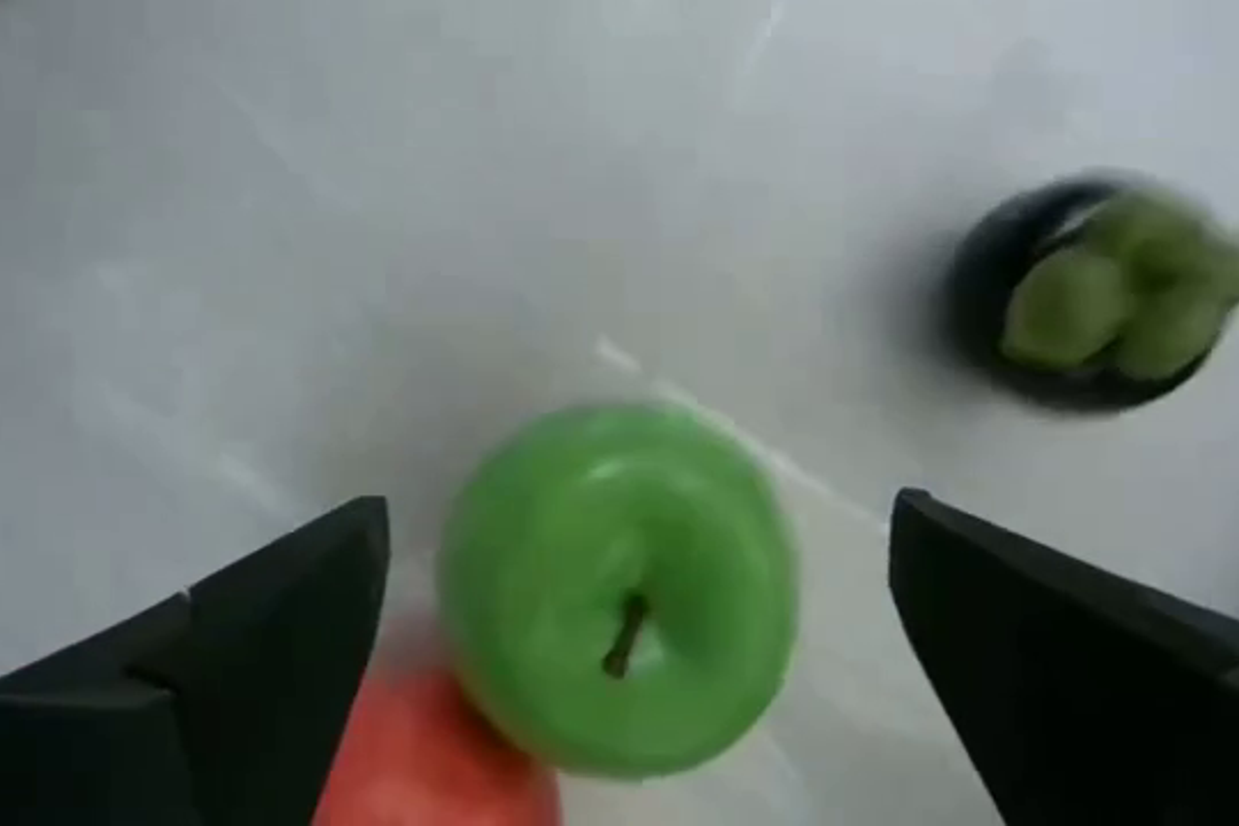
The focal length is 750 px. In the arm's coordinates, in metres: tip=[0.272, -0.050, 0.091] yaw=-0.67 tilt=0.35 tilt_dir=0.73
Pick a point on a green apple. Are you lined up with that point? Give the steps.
Green apple: at (618, 583)
Spot straight below the gripper: (629, 502)
Offset right in the image ≈ -0.002 m
Offset up in the image ≈ -0.015 m
Image right, in the arm's axes = (cos(yaw), sin(yaw)) = (cos(-0.67), sin(-0.67)) = (0.784, -0.621)
Image up, in the arm's axes = (-sin(yaw), cos(yaw)) = (0.621, 0.784)
Move = offset right * image right + offset up * image up = -0.002 * (0.784, -0.621) + (-0.015) * (0.621, 0.784) = (-0.011, -0.011) m
Goal = tip + move = (0.272, -0.050) + (-0.011, -0.011) = (0.261, -0.061) m
Length of the move = sqrt((-0.011)^2 + (-0.011)^2) = 0.016 m
Lined up (within 0.02 m)? 0.016 < 0.02, so yes
